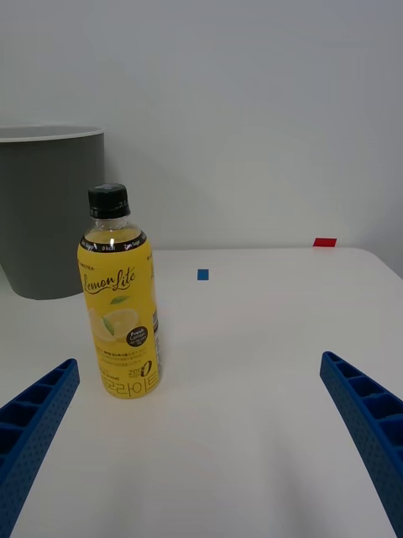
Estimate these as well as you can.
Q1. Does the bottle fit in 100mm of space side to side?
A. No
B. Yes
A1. B

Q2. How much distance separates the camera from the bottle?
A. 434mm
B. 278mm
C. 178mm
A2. B

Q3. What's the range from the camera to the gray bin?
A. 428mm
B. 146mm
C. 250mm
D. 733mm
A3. A

